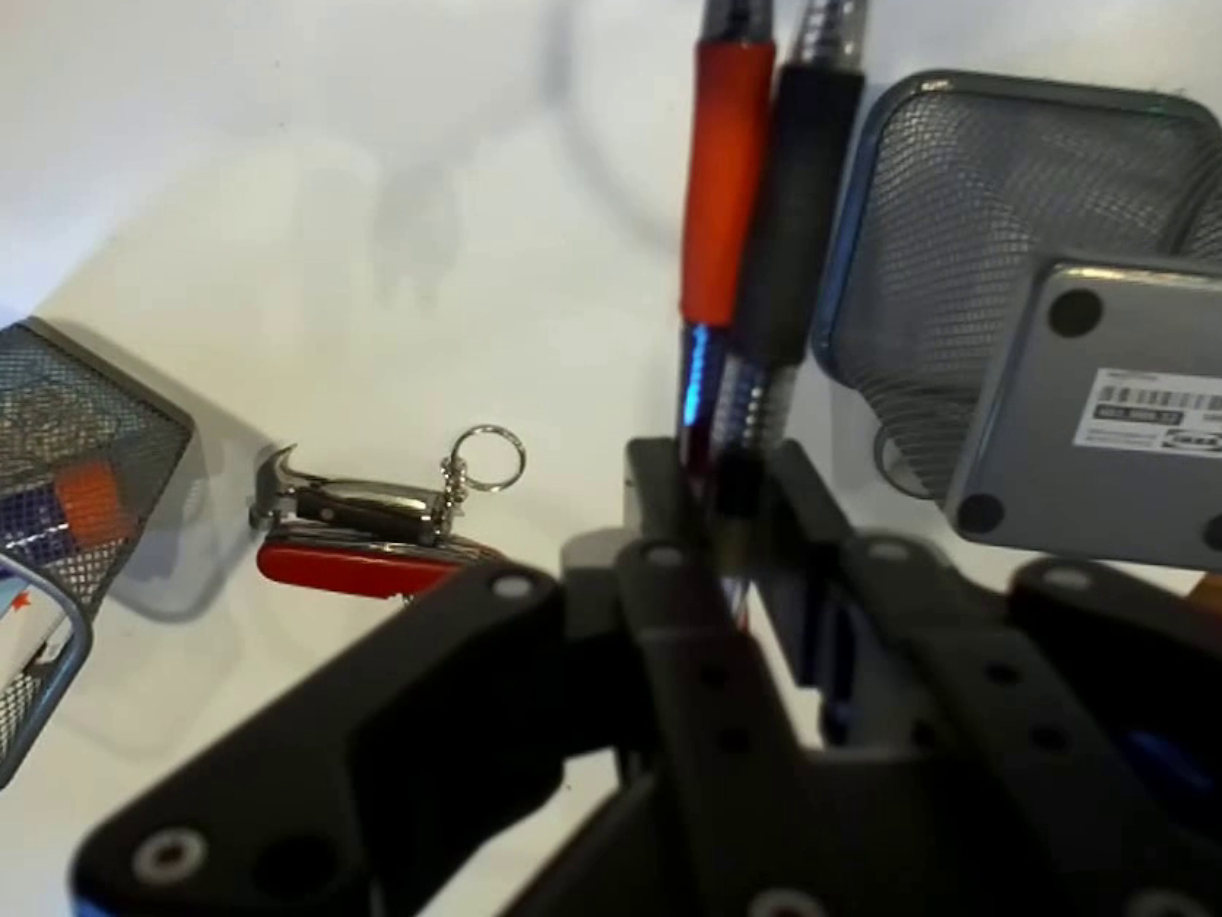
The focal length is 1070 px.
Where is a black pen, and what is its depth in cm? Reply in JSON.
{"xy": [822, 72], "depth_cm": 14.0}
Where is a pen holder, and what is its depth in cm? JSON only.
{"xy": [18, 411], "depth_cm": 34.6}
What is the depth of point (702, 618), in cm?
11.2
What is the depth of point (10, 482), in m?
0.32
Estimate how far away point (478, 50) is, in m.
0.31
